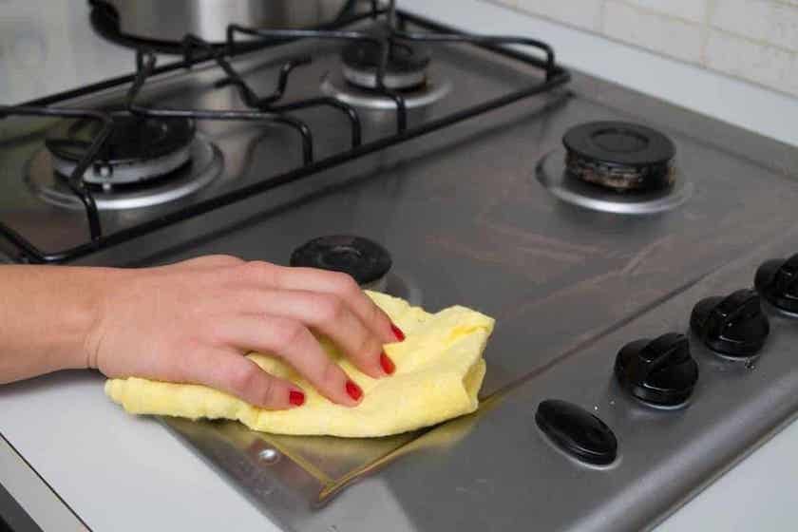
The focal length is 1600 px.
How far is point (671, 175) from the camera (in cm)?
108.2
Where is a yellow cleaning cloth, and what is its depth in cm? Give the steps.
Location: (385, 400)
Opposite edges: (128, 411), (482, 363)
Apparent size = √((482 - 128)² + (411 - 363)²) = 357 px
Actual size ≈ 18.7 cm
Distance = focal length × actual size / apparent size = 1600 × 18.7 / 357 = 83.8 cm
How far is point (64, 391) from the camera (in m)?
0.881
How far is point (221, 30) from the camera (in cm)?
130.5
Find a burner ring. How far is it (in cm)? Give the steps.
Location: (127, 192)
Opposite edges: (30, 188), (220, 173)
Apparent size = √((220 - 30)² + (188 - 173)²) = 191 px
Actual size ≈ 12.8 cm
Distance = focal length × actual size / apparent size = 1600 × 12.8 / 191 = 107.2 cm
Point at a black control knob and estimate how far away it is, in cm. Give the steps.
Location: (657, 370)
Opposite edges: (615, 365), (697, 374)
Apparent size = √((697 - 615)² + (374 - 365)²) = 82 px
Actual size ≈ 4.4 cm
Distance = focal length × actual size / apparent size = 1600 × 4.4 / 82 = 85.9 cm
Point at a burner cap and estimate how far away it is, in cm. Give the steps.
Location: (123, 147)
Opposite edges: (48, 149), (189, 145)
Apparent size = √((189 - 48)² + (149 - 145)²) = 141 px
Actual size ≈ 9.4 cm
Distance = focal length × actual size / apparent size = 1600 × 9.4 / 141 = 106.7 cm
